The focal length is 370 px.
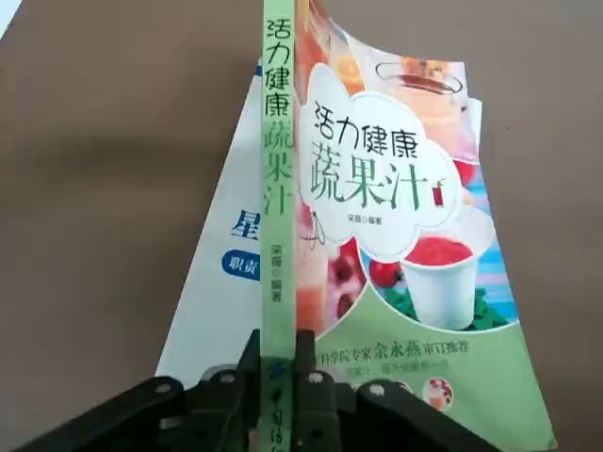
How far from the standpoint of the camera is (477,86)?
332 mm

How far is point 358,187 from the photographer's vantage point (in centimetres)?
22.7

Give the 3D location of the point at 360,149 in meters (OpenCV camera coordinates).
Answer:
(0.037, -0.053, 0.237)

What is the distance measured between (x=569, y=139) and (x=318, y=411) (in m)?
0.34

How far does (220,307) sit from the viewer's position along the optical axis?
0.722 feet

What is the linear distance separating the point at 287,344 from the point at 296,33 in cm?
12.6

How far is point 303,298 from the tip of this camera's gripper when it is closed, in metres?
0.03

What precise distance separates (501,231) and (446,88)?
0.12 metres

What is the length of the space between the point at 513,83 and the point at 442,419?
345mm

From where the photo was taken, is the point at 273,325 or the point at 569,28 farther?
the point at 569,28

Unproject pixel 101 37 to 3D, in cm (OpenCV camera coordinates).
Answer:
(-19.1, -18.4, 34.2)

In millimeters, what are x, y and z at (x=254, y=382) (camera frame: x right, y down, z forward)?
(-16, 50, 119)

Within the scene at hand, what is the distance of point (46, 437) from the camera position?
85 millimetres

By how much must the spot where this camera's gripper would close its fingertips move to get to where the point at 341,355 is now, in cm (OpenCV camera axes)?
(2.9, 1.6, 4.1)

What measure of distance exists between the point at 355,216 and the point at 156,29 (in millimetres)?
281

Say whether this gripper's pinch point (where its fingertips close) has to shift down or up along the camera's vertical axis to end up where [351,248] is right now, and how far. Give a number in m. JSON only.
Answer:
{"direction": "up", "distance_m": 0.041}

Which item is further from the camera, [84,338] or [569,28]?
[569,28]

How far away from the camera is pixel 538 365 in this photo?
0.820ft

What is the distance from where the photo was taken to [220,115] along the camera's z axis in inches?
12.37

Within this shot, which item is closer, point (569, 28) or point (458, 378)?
point (458, 378)

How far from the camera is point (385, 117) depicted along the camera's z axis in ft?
0.83

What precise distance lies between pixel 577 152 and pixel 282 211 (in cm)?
30.3

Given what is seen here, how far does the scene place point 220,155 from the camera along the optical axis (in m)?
0.30

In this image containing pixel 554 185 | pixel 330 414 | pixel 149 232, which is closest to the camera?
pixel 330 414

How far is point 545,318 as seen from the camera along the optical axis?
0.856 feet

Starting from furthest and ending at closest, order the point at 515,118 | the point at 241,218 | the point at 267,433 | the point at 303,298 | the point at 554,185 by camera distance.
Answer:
1. the point at 515,118
2. the point at 554,185
3. the point at 241,218
4. the point at 303,298
5. the point at 267,433

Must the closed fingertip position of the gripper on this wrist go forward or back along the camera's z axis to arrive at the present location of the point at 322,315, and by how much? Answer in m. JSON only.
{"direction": "forward", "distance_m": 0.037}
